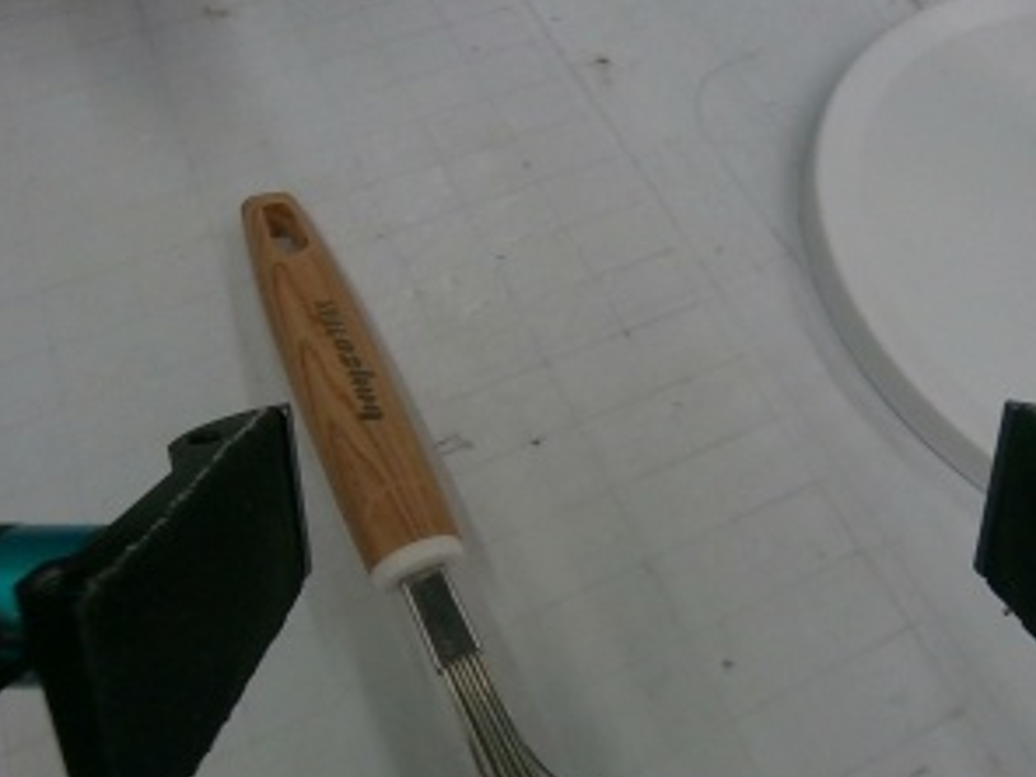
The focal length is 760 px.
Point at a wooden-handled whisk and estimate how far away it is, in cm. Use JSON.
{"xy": [341, 372], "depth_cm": 17.4}
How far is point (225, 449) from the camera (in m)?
0.07
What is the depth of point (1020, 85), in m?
0.23
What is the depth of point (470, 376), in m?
0.20
